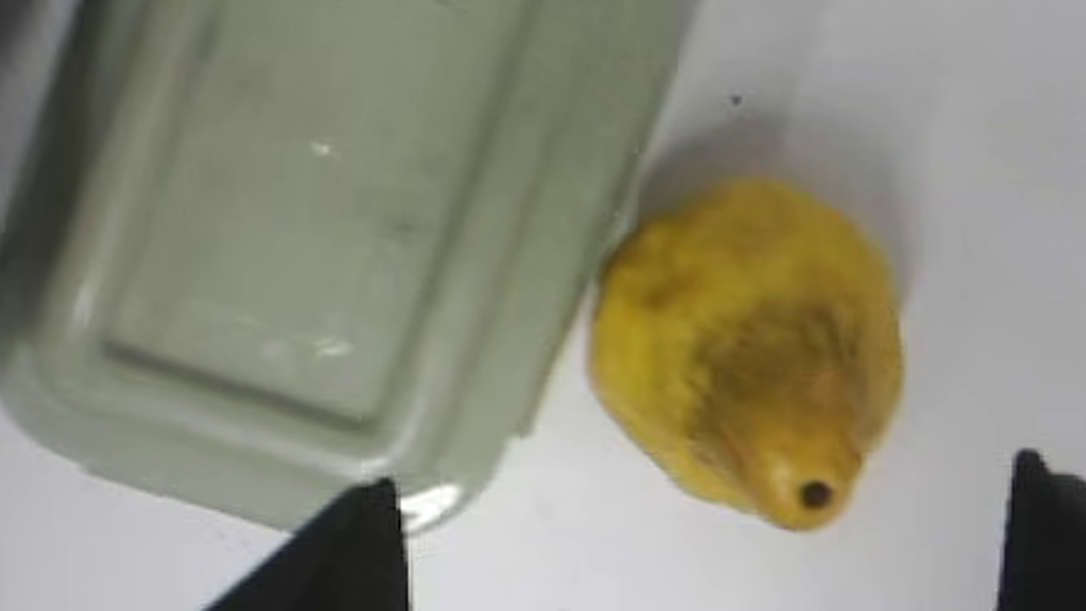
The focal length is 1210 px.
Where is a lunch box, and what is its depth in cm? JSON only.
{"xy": [335, 129], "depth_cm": 23.0}
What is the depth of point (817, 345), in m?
0.24
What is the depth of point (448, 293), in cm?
23.5
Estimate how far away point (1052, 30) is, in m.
0.30
